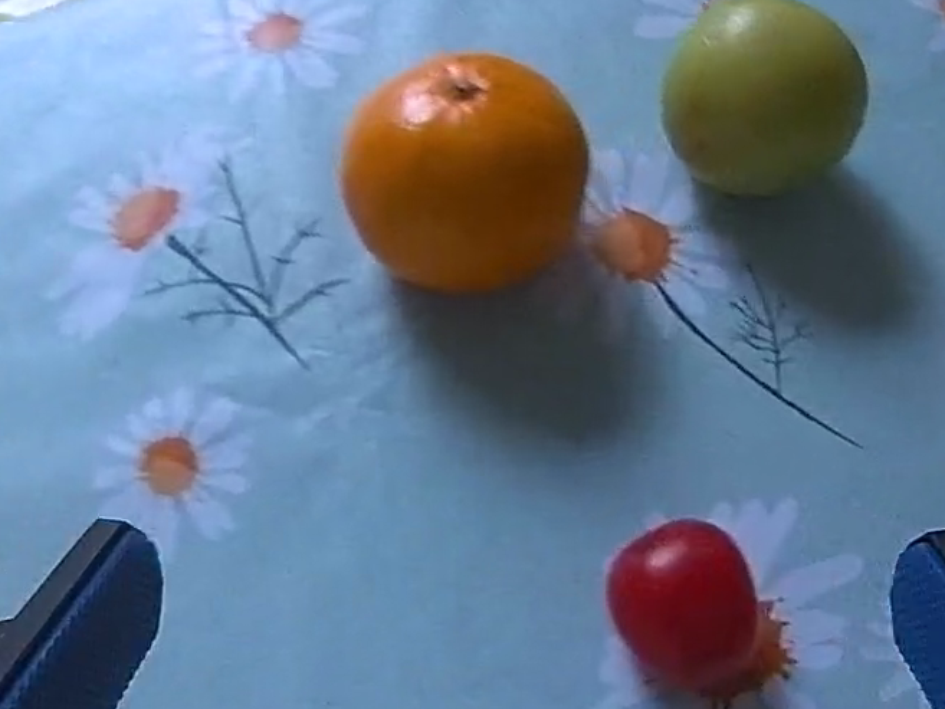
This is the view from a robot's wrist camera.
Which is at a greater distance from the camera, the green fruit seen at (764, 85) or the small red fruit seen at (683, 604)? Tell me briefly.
the green fruit
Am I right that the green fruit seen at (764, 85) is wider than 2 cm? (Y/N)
Y
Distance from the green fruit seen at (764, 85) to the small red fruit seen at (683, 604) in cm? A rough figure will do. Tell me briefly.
Close to 12 cm.
